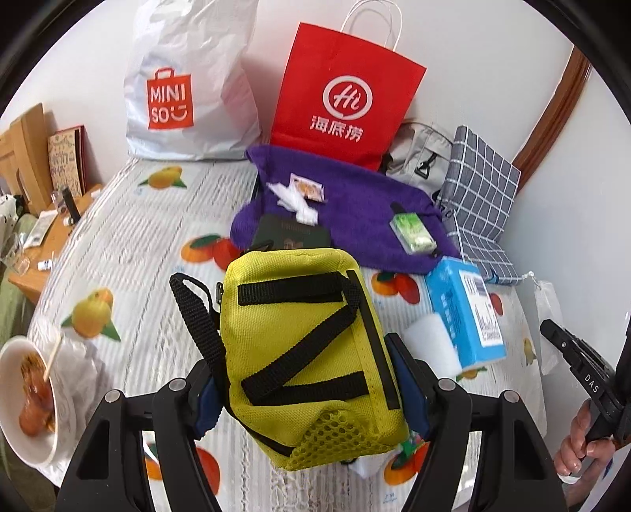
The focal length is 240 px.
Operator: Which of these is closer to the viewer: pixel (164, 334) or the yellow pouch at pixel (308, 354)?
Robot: The yellow pouch at pixel (308, 354).
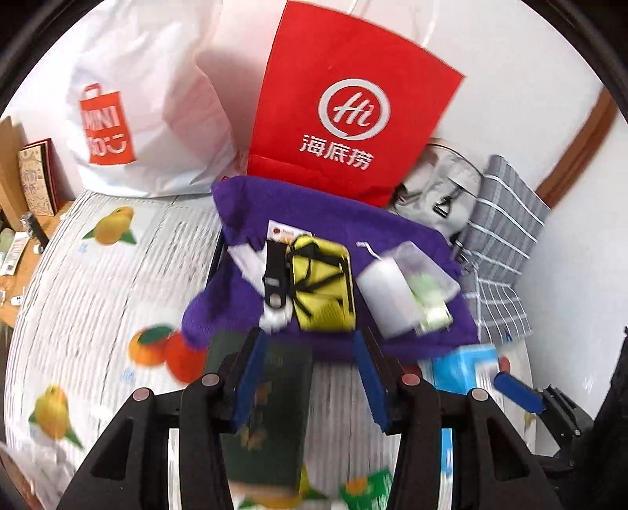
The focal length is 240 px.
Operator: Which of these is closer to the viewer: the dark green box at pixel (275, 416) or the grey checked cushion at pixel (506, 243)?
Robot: The dark green box.
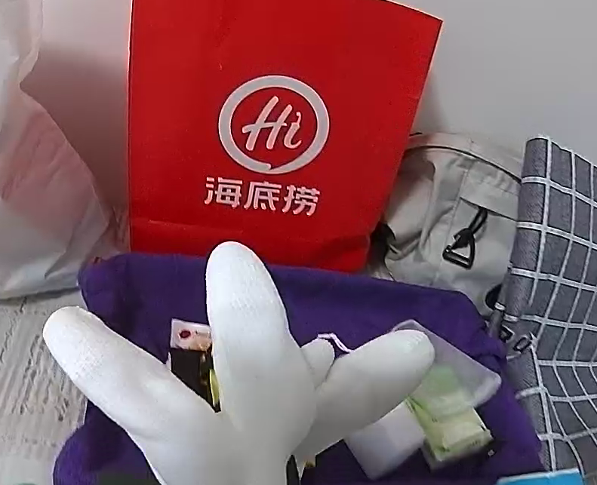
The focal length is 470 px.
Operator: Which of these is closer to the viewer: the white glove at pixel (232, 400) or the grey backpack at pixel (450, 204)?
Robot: The white glove.
